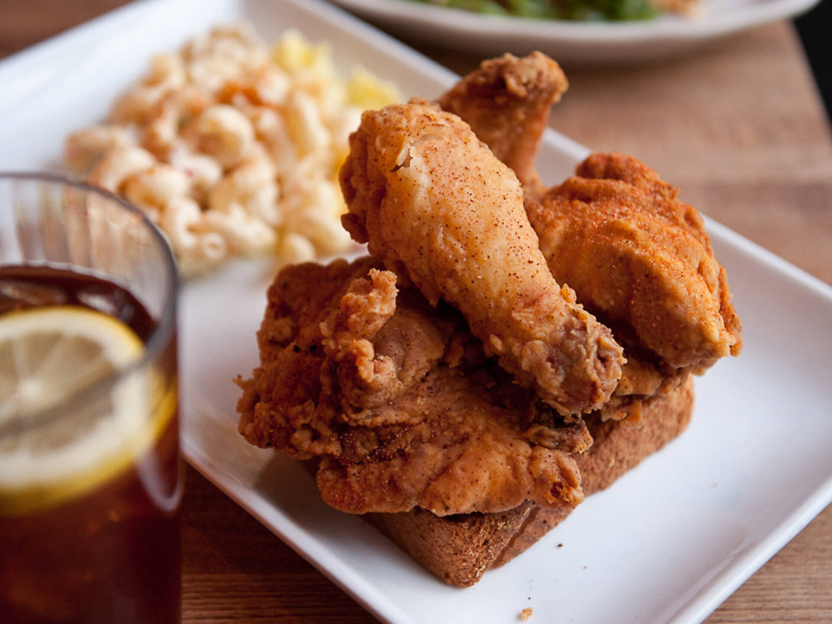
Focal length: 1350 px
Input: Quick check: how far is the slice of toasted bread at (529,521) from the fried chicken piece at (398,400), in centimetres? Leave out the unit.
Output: 5.8
